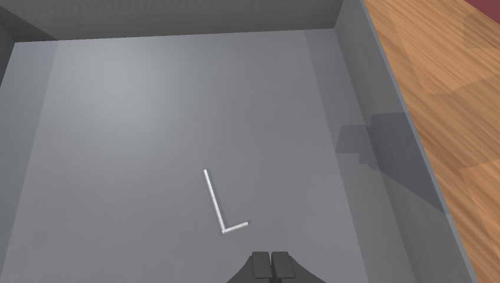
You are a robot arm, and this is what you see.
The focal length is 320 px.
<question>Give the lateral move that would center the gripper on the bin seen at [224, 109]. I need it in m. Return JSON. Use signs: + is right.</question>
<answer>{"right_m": -0.026}</answer>
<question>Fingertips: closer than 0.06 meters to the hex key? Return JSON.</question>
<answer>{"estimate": false}</answer>
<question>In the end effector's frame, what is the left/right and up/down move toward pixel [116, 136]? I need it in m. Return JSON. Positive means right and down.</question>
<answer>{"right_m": -0.112, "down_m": -0.039}</answer>
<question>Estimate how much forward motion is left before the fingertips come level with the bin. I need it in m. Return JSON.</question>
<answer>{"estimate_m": 0.162}</answer>
